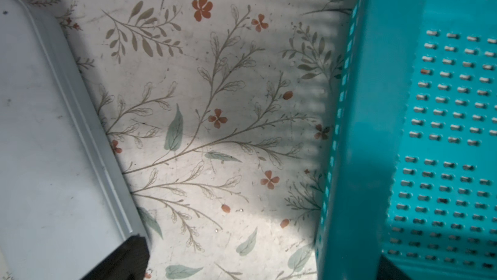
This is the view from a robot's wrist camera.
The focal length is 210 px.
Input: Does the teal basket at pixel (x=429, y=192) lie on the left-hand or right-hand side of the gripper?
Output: Right.
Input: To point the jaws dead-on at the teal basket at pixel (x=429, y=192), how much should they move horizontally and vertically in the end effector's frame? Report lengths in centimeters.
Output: 14.2 centimeters to the right; 2.2 centimeters down.
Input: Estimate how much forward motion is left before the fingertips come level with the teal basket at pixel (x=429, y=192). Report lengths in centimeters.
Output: 5.4 centimeters.
